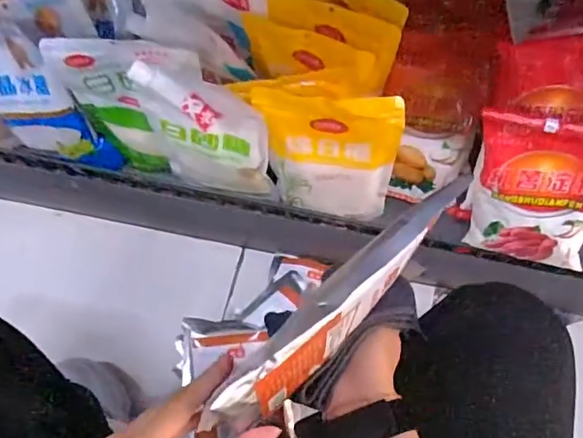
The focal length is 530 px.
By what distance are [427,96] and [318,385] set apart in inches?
15.26

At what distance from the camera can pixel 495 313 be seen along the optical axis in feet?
1.390

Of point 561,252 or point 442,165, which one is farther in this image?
point 442,165

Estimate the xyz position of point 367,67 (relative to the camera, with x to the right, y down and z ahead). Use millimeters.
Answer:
(75, -147, 523)

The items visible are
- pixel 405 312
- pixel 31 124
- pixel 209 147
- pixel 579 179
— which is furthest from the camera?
pixel 31 124

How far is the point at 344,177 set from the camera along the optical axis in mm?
574

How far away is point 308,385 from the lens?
1.147ft

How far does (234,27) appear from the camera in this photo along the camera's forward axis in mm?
603

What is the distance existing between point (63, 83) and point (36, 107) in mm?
66

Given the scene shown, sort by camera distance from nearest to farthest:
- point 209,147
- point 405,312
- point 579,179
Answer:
point 405,312
point 579,179
point 209,147

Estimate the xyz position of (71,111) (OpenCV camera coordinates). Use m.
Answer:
(-0.255, -0.124, 0.645)

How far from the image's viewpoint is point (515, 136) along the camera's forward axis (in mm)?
508

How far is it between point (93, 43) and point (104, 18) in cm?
13.7

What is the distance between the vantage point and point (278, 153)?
55.9 cm

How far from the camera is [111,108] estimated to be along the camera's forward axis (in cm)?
61.8

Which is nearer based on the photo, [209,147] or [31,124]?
[209,147]

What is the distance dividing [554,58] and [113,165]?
0.527 metres

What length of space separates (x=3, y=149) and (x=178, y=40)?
313 mm

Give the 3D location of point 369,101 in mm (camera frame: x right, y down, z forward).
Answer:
(73, -108, 492)

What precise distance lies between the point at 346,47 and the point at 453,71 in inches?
5.95

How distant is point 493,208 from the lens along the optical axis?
553mm

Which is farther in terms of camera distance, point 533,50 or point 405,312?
point 533,50

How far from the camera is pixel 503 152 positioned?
20.44 inches
